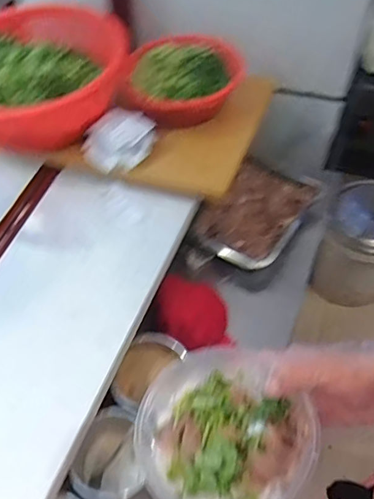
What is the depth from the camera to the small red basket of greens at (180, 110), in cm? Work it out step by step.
Opposite edges: (124, 78), (244, 77)
True size parallel to the image plane ≈ 20.3 cm
Apparent size = √((244 − 124)² + (78 − 77)²) = 120 px
Focal length ≈ 480 px
Depth = focal length × true size / apparent size = 480 × 20.3 / 120 = 81.2 cm
